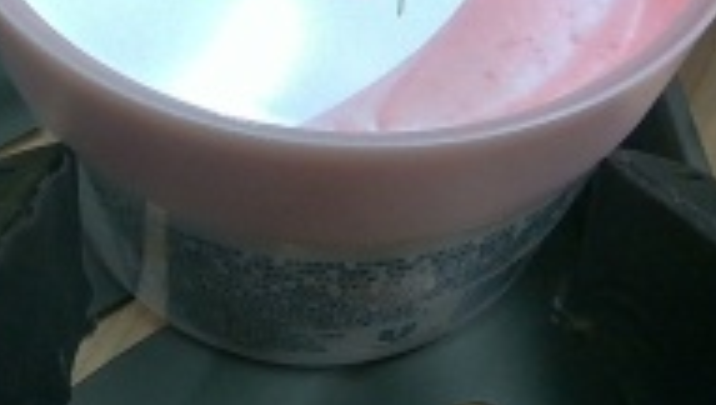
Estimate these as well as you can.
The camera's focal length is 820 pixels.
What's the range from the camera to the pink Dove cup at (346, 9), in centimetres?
8.2 cm
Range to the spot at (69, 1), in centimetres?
8.0 cm
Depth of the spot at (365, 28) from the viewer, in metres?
0.082 m
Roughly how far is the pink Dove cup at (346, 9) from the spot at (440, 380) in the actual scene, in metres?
0.076 m
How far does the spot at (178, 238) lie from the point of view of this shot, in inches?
3.3 in
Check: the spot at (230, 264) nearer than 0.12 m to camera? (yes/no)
Yes
